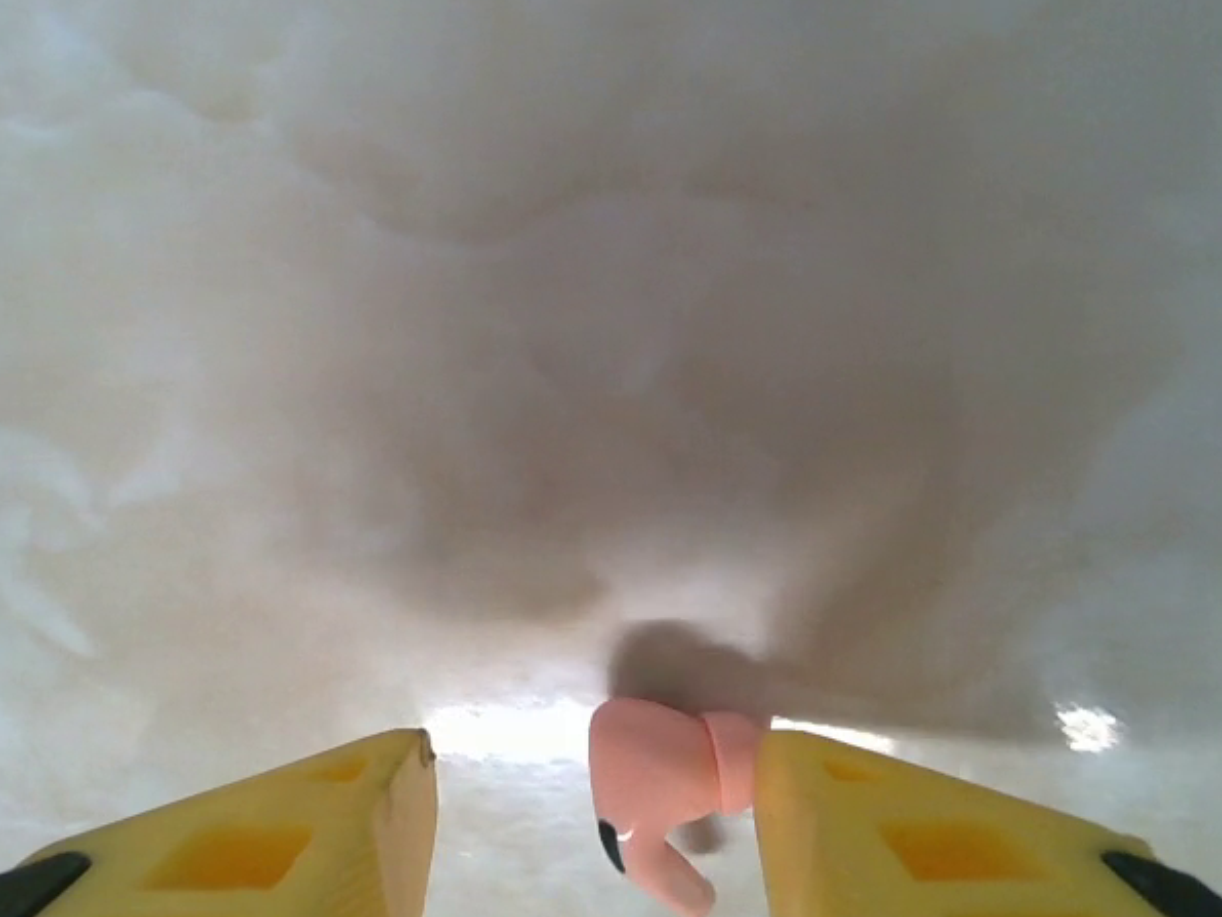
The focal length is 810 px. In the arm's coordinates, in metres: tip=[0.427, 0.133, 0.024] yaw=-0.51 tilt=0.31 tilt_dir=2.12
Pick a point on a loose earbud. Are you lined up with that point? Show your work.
Loose earbud: at (655, 774)
Spot straight below the gripper: (615, 722)
Offset right in the image ≈ 0.006 m
Offset up in the image ≈ -0.005 m
Image right, in the arm's axes = (cos(yaw), sin(yaw)) = (cos(-0.51), sin(-0.51)) = (0.873, -0.488)
Image up, in the arm's axes = (-sin(yaw), cos(yaw)) = (0.488, 0.873)
Move = offset right × image right + offset up × image up = 0.006 × (0.873, -0.488) + (-0.005) × (0.488, 0.873) = (0.003, -0.007) m
Target = tip + move = (0.427, 0.133) + (0.003, -0.007) = (0.430, 0.126) m
Length of the move = √(0.003² + (-0.007)²) = 0.008 m
Lined up (within 0.02 m)? 0.008 < 0.02, so yes
